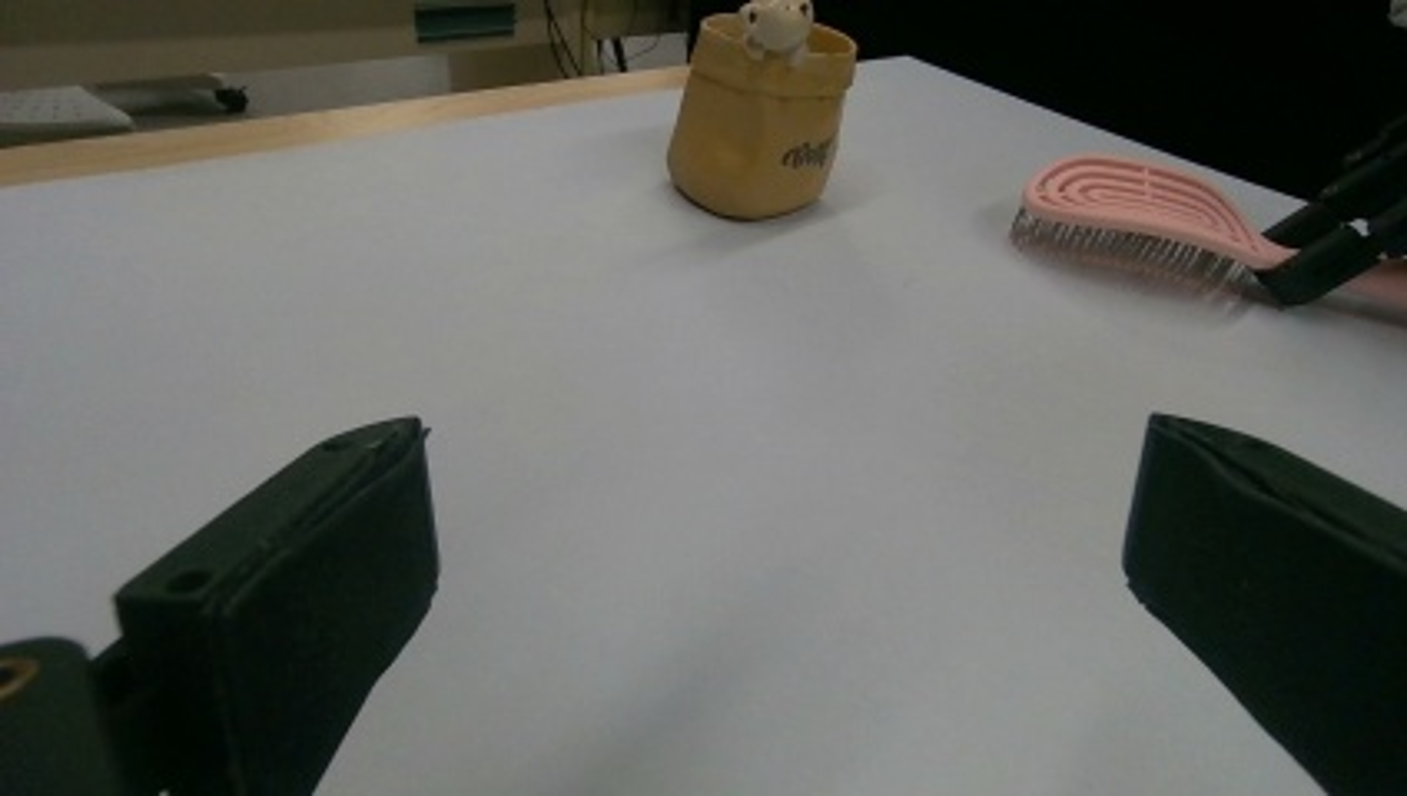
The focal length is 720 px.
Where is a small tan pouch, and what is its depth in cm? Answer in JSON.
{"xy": [758, 107], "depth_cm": 31.6}
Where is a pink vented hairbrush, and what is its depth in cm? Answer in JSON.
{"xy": [1119, 213], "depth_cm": 35.9}
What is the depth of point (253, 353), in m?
0.232
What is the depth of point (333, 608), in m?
0.068
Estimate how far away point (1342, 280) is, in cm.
34.1
